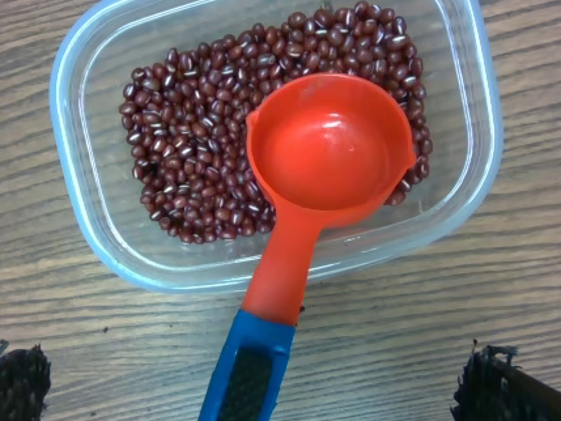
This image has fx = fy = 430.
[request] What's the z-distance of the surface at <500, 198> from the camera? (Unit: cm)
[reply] 22.4 cm
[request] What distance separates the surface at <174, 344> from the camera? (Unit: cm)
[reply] 23.3 cm
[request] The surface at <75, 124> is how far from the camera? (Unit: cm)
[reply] 15.7 cm
